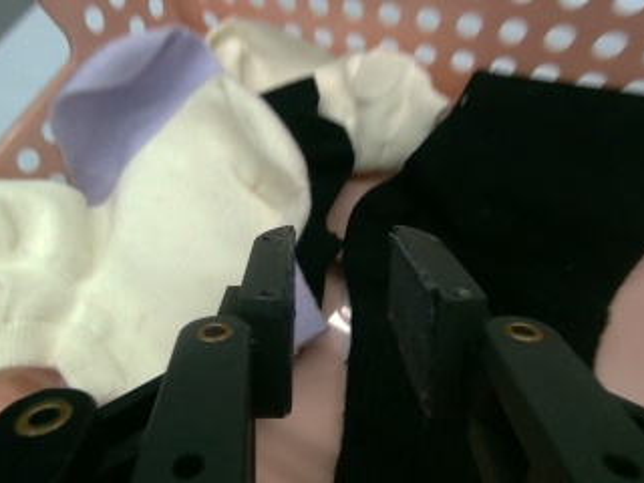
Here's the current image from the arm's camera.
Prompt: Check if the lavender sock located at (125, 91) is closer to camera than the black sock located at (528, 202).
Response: no

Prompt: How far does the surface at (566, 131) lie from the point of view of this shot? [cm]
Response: about 14.9 cm

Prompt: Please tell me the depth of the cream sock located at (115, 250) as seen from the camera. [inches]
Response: about 5.9 in

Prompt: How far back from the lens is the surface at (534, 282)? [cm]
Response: about 13.9 cm

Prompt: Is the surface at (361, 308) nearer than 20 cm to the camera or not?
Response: yes

